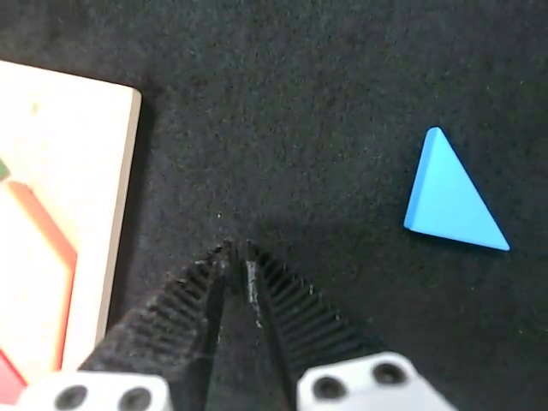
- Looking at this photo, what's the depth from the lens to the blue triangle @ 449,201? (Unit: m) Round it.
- approx. 0.13 m
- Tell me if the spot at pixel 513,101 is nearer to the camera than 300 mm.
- yes
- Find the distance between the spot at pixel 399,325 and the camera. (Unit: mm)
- approx. 138 mm
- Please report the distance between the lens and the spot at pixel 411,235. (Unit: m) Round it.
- approx. 0.14 m
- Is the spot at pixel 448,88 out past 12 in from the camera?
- no
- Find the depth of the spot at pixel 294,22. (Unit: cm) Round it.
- approx. 13 cm
